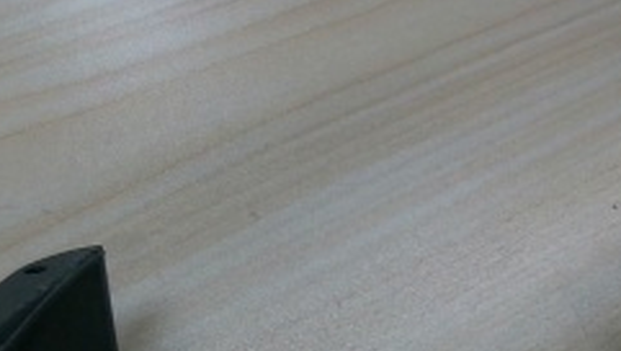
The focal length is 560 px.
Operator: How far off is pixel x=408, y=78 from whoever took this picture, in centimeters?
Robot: 15.8 centimeters.
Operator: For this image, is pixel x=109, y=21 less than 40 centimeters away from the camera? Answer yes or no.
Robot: Yes.
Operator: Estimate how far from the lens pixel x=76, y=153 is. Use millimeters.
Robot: 150 millimeters.
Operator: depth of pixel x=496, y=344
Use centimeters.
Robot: 11.7 centimeters.
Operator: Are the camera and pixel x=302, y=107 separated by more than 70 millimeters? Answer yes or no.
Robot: Yes.
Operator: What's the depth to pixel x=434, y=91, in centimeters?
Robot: 15.5 centimeters.
